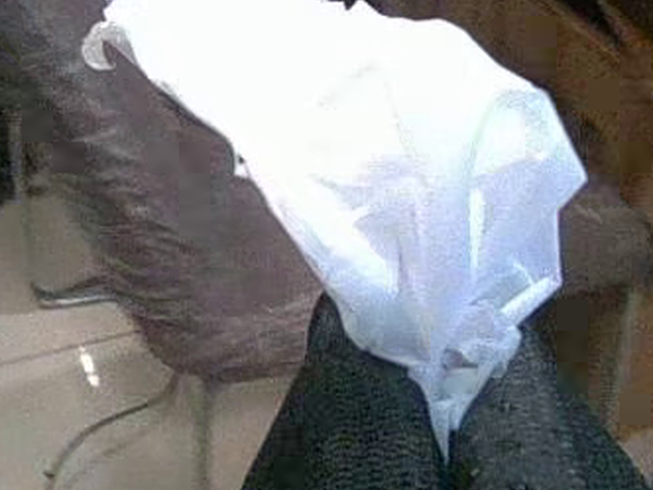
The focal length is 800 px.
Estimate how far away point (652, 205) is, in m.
0.780
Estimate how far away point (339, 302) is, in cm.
7.4
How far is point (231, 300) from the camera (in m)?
0.649
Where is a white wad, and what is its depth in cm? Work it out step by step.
Pixel: (356, 138)
Endpoints: (276, 214), (469, 38)
Span in pixels = √((469 − 276)² + (214 − 38)²) = 261 px
Physical span ≈ 2.7 cm
Depth = focal length × physical span / span in pixels = 800 × 2.7 / 261 = 8.3 cm
